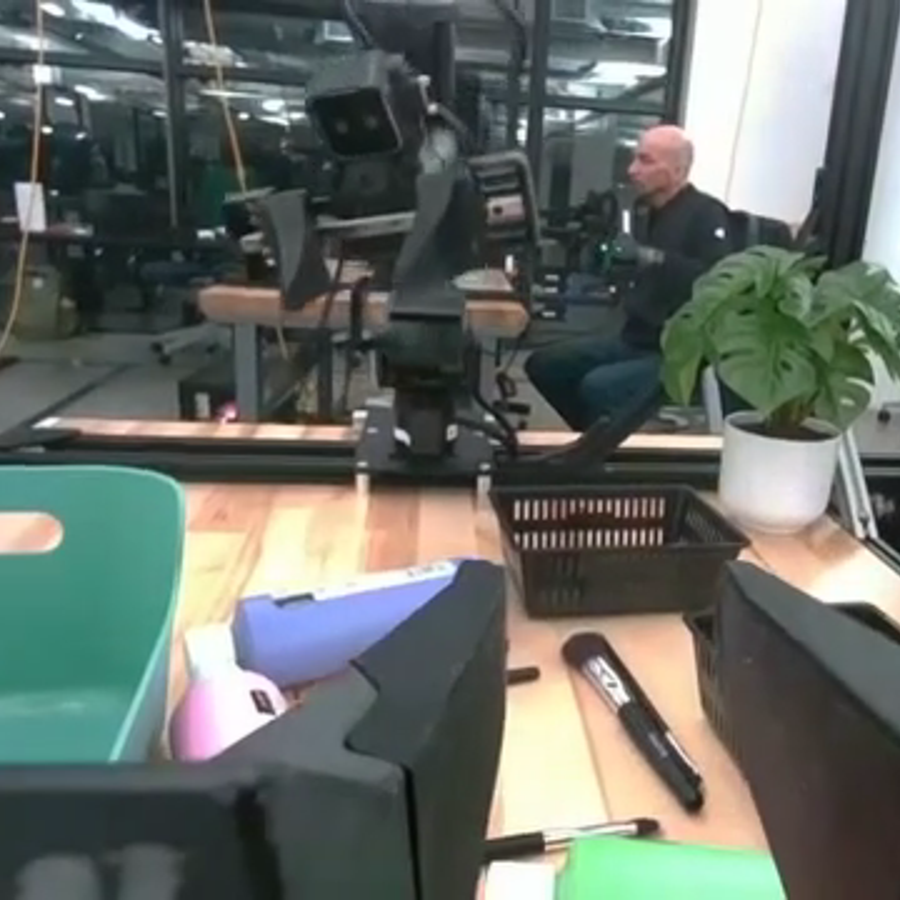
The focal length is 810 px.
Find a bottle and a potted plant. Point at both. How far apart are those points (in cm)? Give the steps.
Bottle: at (231, 703), depth ≈ 33.0 cm
Potted plant: at (791, 326), depth ≈ 58.4 cm
Gap in the image plane ≈ 36.2 cm
Depth gap = 58.4 - 33.0 = 25.4 cm
Total distance = √(gap in the image plane² + depth gap²) = √(36.2² + 25.4²) = 44.2 cm
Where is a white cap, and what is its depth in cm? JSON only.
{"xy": [208, 638], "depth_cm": 40.3}
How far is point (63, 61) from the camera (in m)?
3.691
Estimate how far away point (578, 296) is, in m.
2.585
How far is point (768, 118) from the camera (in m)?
3.871
